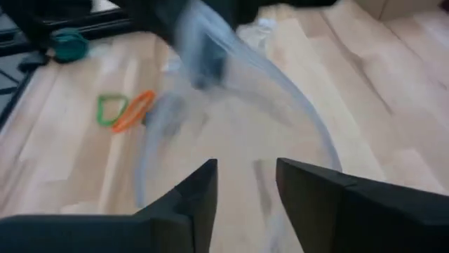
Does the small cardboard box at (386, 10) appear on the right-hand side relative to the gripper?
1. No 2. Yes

2

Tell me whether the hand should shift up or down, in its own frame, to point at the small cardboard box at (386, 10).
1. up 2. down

1

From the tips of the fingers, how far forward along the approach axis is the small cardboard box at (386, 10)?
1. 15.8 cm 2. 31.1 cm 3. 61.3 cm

2

